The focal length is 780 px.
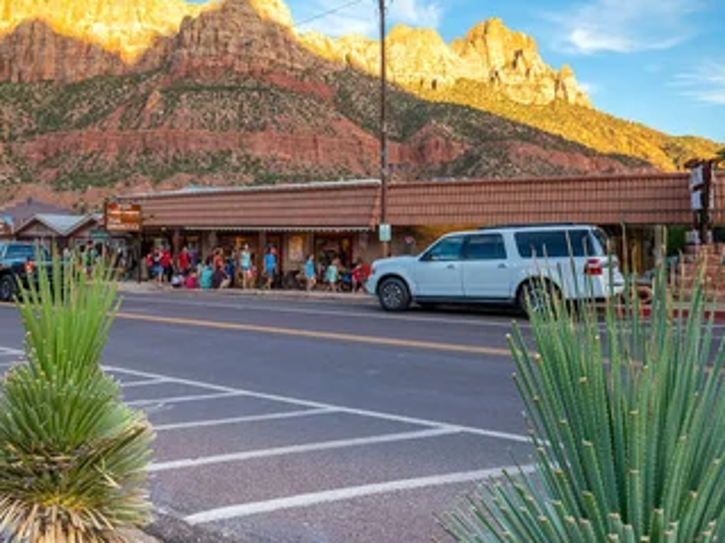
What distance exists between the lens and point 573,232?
16.7m

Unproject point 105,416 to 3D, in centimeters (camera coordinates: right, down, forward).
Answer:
(-126, 71, 375)

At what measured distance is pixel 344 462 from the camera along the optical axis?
6.03m

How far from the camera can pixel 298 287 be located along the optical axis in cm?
3077

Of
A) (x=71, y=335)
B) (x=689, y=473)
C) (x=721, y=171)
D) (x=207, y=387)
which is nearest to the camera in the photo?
(x=689, y=473)

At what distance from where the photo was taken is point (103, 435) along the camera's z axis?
3726 millimetres

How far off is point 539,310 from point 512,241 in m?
15.8

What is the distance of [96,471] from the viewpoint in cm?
368

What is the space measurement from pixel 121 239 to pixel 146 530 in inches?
1378

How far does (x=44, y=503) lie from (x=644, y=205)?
2256 centimetres

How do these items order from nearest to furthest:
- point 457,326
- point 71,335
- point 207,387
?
point 71,335
point 207,387
point 457,326

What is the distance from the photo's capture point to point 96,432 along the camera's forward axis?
3714 mm

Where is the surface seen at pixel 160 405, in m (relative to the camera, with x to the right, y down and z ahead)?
(-2.15, 1.42, 8.18)

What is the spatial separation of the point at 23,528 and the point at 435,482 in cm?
284

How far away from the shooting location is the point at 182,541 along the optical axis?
14.2 feet

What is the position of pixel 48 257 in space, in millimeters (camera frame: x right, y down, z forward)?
(-1739, -73, 4153)

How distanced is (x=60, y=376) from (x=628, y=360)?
261 centimetres

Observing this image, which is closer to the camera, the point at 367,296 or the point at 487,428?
the point at 487,428

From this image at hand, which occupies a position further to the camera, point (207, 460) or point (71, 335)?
point (207, 460)

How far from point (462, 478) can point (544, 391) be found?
3.57 metres

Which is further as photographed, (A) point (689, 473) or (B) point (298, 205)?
(B) point (298, 205)

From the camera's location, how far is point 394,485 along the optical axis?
5433 mm

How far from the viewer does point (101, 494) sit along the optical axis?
3.69 metres
